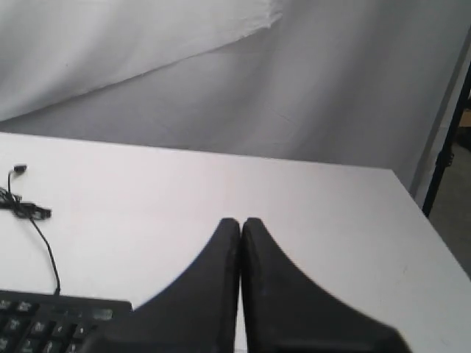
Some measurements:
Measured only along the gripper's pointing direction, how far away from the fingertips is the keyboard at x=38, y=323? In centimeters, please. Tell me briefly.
The keyboard: 16.3 cm.
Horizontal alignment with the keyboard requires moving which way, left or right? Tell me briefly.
Left.
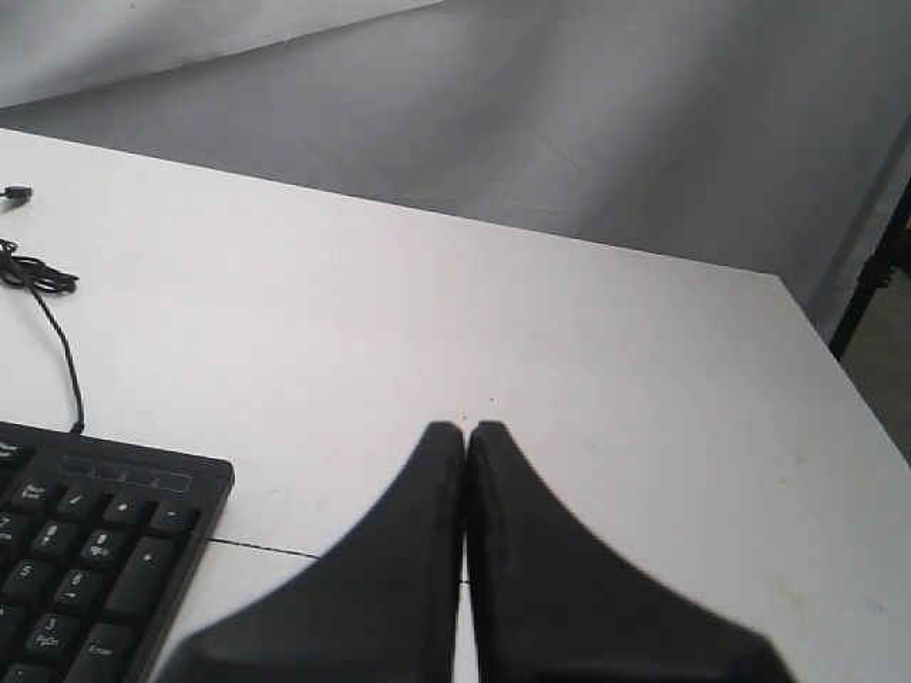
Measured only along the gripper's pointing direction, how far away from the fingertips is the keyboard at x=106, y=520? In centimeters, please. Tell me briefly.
The keyboard at x=106, y=520: 14.4 cm.
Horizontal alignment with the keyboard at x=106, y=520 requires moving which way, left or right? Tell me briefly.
Left.
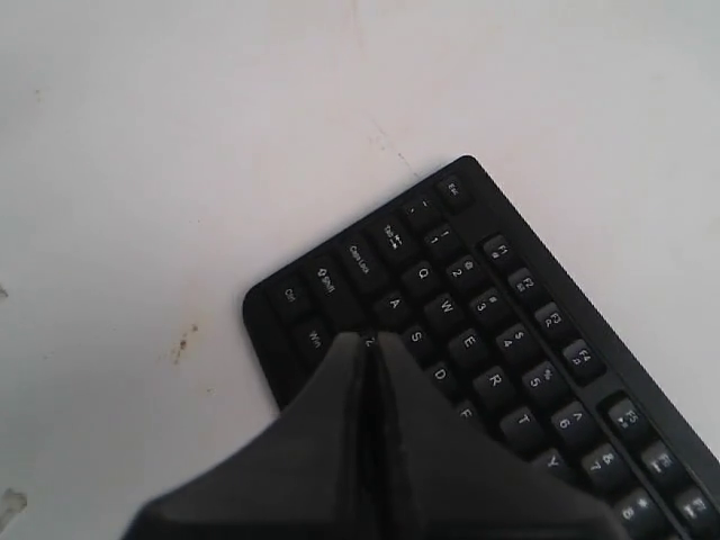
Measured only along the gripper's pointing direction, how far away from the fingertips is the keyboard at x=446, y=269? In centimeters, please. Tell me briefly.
The keyboard: 13.7 cm.
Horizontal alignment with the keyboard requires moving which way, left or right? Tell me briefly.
Right.
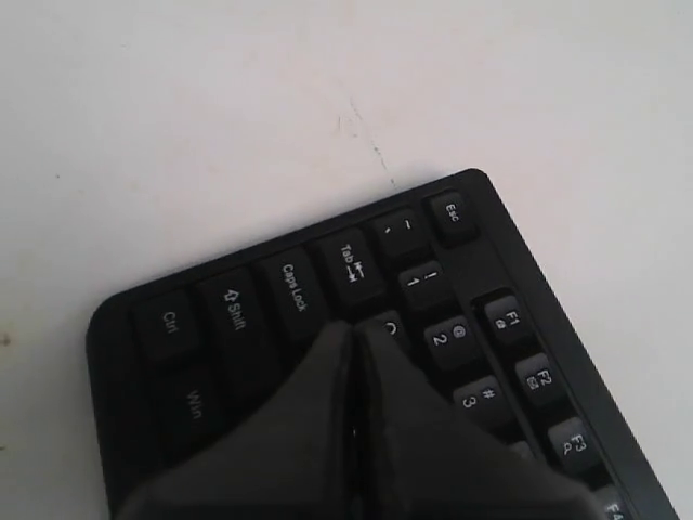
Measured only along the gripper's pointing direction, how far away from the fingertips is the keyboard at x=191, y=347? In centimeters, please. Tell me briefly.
The keyboard: 3.4 cm.
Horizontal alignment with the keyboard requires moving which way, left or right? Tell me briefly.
Left.
